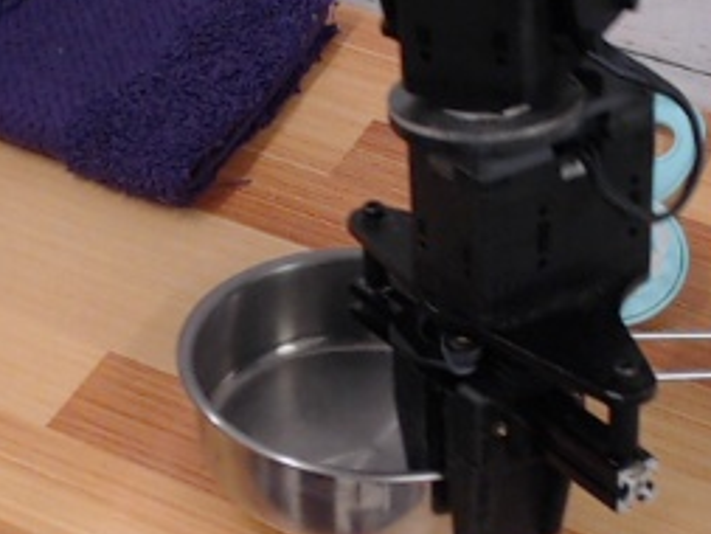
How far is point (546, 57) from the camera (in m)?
0.342
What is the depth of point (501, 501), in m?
0.371
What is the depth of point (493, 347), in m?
0.383
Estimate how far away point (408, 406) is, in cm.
38.6
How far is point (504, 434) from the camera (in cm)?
36.1
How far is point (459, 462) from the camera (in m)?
0.372
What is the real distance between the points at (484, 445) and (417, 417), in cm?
2.7
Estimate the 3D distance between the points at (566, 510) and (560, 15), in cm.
11.4
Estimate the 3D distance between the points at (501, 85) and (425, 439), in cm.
9.0
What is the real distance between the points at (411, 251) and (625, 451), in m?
0.066
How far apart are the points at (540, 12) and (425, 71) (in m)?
0.026
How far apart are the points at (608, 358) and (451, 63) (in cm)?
6.6
